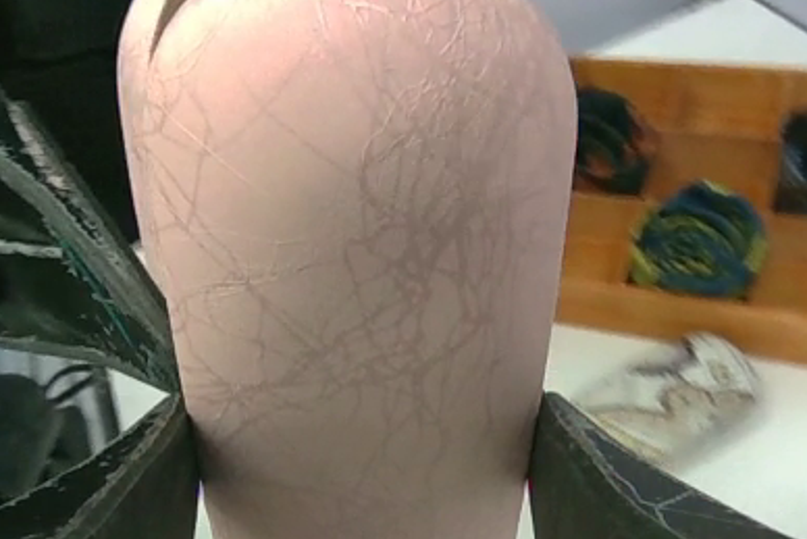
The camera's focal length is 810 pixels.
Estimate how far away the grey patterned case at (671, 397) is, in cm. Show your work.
Real size ≈ 6.4 cm
Endpoints: (645, 357), (702, 444)
Apparent size = √((702 − 645)² + (444 − 357)²) = 104 px
Depth = focal length × real size ÷ apparent size = 810 × 6.4 ÷ 104 = 49.8 cm
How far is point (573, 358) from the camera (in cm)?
57.8
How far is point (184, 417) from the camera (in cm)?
13.1
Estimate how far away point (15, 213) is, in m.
0.165
